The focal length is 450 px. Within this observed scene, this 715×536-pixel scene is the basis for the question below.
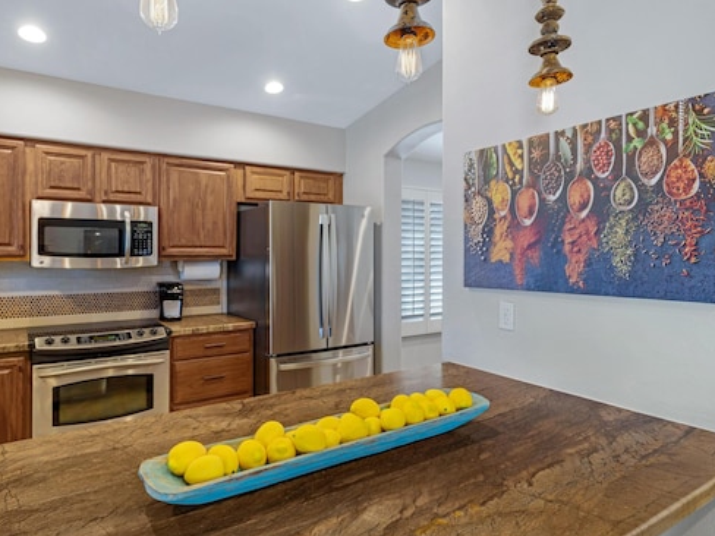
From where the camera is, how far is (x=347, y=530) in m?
0.77

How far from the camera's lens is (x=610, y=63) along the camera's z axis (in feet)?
5.28

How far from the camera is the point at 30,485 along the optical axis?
0.85 meters

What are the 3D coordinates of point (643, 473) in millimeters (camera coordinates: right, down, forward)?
(615, 444, 1047)

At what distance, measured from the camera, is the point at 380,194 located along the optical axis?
12.2ft

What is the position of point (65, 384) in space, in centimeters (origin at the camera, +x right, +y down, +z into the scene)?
(-174, 69, 255)

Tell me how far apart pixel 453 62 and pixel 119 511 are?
7.12 feet

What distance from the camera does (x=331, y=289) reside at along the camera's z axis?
11.1 ft

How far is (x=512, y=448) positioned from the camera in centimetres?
113

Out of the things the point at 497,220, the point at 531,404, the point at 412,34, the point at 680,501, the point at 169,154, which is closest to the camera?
the point at 680,501

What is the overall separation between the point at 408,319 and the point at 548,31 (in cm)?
369

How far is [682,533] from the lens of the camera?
4.77ft

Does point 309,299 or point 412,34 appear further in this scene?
point 309,299

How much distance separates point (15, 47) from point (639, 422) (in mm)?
3402

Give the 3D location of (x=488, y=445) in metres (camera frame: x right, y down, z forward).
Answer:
(0.31, 0.43, 1.13)

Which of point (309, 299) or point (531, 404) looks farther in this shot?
point (309, 299)

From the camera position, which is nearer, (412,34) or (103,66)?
(412,34)

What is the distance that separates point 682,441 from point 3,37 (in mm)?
3445

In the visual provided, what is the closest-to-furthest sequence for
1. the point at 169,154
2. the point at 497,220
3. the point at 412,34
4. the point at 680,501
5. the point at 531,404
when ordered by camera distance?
the point at 680,501
the point at 412,34
the point at 531,404
the point at 497,220
the point at 169,154

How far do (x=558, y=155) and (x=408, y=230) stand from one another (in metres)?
3.06

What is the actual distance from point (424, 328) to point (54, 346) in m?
3.41

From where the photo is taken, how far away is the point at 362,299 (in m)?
3.58

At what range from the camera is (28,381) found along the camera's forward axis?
248 cm
